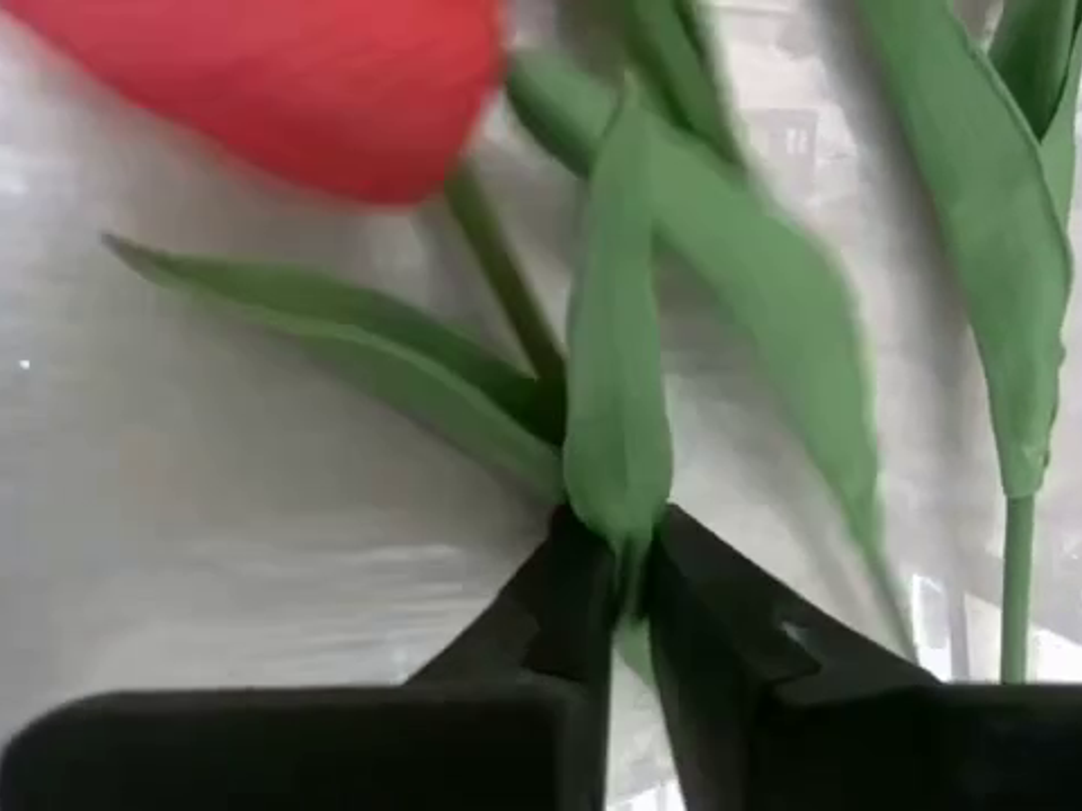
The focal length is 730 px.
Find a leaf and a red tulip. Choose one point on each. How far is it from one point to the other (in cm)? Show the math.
Leaf: pixel (388, 348), depth ≈ 8.9 cm
Red tulip: pixel (334, 88), depth ≈ 7.9 cm
Offset in the image plane ≈ 2.8 cm
Depth offset = 8.9 − 7.9 = 1.0 cm
Distance = √(offset in the image plane² + depth offset²) = √(2.8² + 1.0²) = 3.0 cm
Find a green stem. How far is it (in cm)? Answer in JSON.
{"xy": [1020, 505], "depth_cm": 13.7}
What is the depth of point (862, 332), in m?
0.117
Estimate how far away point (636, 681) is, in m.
0.113
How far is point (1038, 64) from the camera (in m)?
0.114
